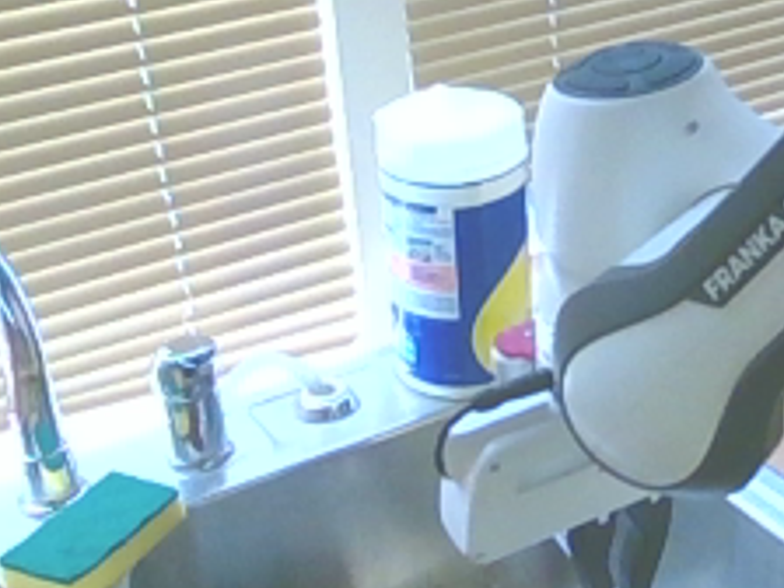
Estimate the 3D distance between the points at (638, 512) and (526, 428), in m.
0.112
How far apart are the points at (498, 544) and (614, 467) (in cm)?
7.1
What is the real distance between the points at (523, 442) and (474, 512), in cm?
4.3
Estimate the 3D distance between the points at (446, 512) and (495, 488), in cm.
3.8
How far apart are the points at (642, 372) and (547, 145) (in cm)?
13.6
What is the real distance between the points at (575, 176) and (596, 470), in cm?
18.0
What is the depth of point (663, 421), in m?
0.524
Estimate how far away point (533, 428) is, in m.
0.682
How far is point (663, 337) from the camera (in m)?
0.518
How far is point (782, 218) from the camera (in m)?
0.478
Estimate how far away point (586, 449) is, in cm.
70.5
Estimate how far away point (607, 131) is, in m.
0.599
